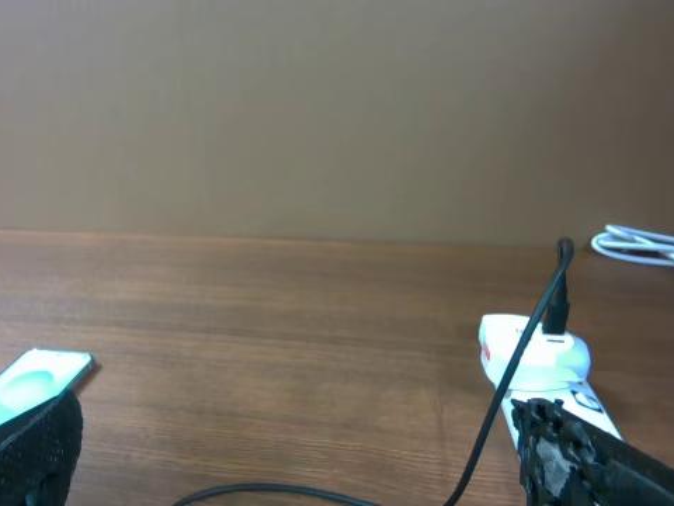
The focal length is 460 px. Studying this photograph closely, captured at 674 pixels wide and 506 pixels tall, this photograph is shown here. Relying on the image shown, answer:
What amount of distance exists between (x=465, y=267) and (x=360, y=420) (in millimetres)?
298

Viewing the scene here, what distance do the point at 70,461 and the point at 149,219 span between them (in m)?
0.616

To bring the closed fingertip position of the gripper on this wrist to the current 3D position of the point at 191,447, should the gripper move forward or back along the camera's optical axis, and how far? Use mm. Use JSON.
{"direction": "forward", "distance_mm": 216}

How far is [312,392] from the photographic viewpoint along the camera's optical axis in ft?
1.198

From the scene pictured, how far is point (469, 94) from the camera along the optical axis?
56.6 cm

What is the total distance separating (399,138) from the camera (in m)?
0.592

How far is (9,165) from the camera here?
0.623 metres

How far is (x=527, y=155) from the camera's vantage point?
59.6 centimetres

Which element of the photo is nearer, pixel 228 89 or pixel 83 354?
pixel 83 354

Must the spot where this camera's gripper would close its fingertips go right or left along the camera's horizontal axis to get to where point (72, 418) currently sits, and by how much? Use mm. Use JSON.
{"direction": "left", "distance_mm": 46}

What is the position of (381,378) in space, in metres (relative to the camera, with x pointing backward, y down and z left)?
(-0.383, 0.104, -0.036)

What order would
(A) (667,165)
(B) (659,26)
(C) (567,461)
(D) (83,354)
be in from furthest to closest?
(A) (667,165)
(B) (659,26)
(D) (83,354)
(C) (567,461)

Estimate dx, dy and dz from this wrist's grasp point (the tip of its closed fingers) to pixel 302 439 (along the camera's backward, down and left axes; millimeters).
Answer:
(-227, 97, 17)

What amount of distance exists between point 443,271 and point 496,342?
219 millimetres

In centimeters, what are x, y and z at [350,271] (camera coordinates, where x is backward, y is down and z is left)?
(-56.0, 2.3, -1.5)

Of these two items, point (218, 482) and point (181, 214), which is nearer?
point (218, 482)

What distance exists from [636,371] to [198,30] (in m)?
0.582

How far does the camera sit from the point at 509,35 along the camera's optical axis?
0.536 meters

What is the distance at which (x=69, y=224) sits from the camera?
661 mm

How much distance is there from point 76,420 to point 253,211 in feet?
1.856

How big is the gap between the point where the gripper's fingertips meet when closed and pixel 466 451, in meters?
0.264

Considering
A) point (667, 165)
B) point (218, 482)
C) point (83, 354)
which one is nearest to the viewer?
point (218, 482)

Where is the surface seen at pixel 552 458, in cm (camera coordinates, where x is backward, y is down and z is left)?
(-8.7, 3.8, -4.0)

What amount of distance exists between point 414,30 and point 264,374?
42.2 centimetres

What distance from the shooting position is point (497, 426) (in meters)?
0.341

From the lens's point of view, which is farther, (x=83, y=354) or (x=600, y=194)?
(x=600, y=194)

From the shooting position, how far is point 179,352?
40.6 cm
